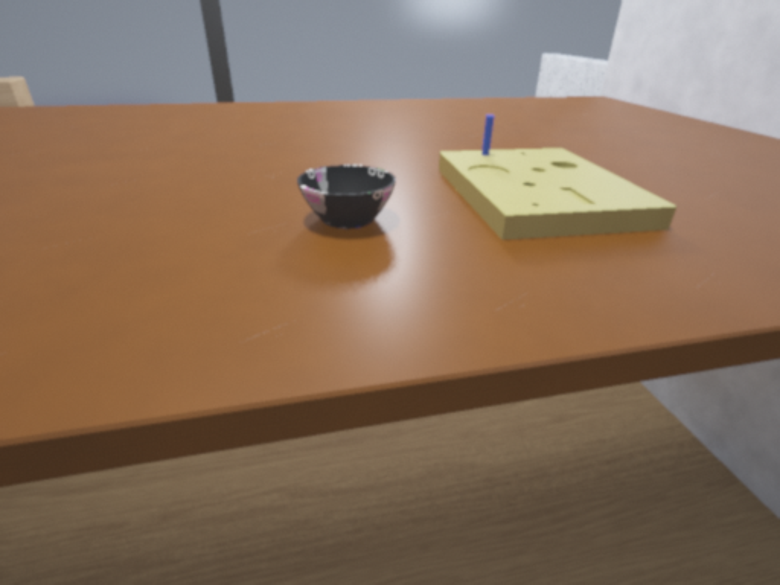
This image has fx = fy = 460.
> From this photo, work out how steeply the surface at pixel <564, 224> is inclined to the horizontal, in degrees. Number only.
90
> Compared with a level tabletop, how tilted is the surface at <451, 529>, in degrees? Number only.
0
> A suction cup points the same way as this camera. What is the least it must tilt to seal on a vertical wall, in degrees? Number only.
31
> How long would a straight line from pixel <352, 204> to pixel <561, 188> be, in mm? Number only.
214
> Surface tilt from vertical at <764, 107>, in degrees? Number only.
0
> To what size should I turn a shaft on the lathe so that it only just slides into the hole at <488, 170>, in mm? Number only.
45
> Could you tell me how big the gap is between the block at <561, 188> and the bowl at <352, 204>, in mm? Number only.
85
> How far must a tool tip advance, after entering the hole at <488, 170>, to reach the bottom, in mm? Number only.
3
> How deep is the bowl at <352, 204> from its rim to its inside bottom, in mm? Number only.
35
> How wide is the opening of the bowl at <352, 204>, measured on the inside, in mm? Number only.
84
